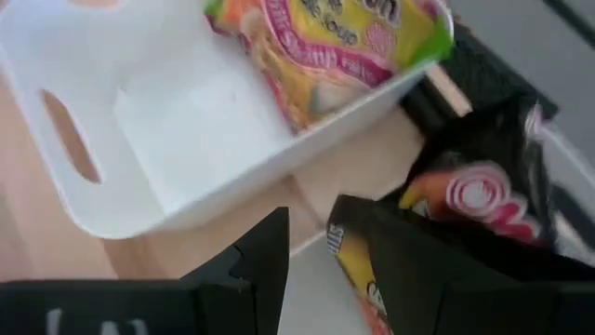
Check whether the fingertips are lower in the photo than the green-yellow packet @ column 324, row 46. Yes.
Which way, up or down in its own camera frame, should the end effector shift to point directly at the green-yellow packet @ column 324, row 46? Up.
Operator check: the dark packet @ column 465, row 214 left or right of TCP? Right.
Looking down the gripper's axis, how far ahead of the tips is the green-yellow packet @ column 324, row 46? 3.3in.
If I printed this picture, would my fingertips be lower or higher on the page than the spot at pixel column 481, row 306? Higher.
